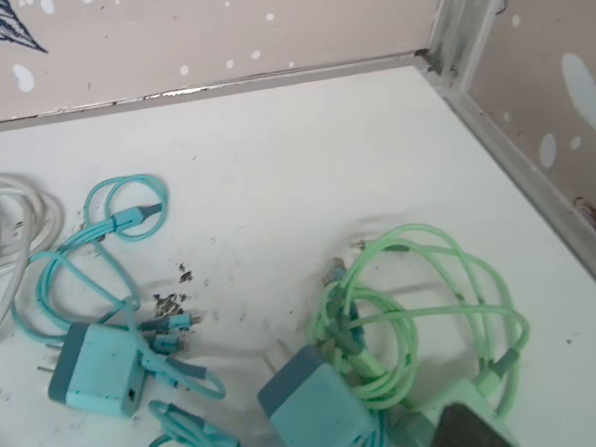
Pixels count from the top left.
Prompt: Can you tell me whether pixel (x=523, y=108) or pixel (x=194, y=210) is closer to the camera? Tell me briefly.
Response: Pixel (x=194, y=210) sits closer.

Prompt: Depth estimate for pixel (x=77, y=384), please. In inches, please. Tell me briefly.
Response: 9.7 inches from the camera.

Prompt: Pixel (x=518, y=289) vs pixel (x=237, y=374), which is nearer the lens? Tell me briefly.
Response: Pixel (x=237, y=374) sits closer.

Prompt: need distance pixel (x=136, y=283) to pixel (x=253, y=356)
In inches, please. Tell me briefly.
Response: It's about 3.7 inches.

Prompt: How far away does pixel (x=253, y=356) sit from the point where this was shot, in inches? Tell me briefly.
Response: Somewhere near 11.8 inches.

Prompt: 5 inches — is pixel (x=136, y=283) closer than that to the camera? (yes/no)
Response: no

